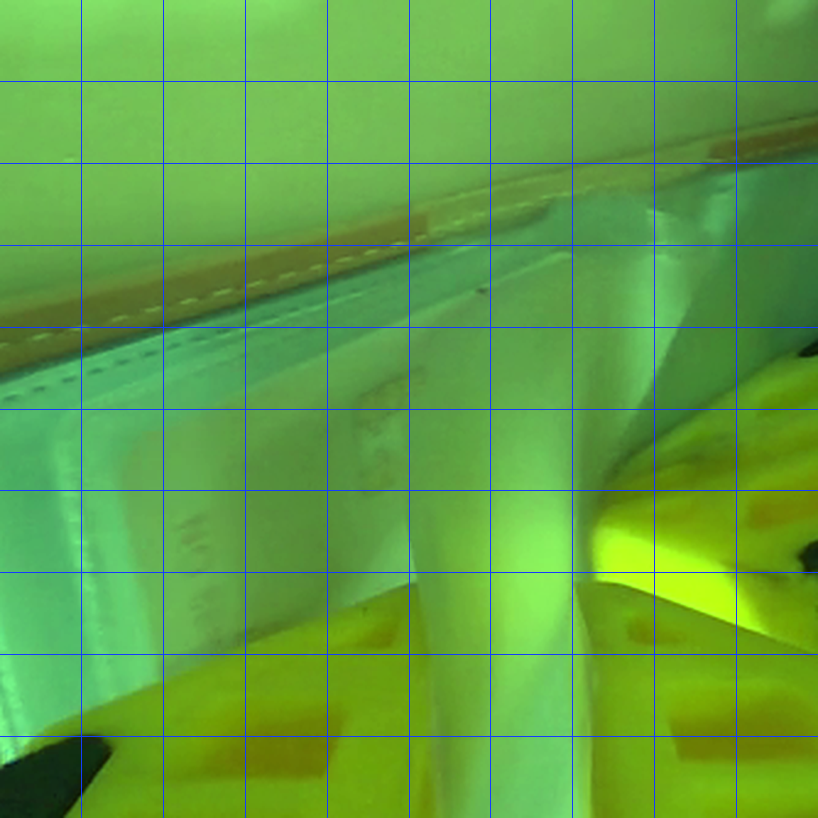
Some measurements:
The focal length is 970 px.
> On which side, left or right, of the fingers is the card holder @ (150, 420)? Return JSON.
{"estimate": "left"}
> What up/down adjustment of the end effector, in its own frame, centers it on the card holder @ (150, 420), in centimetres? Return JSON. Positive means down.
{"down_cm": -2.5}
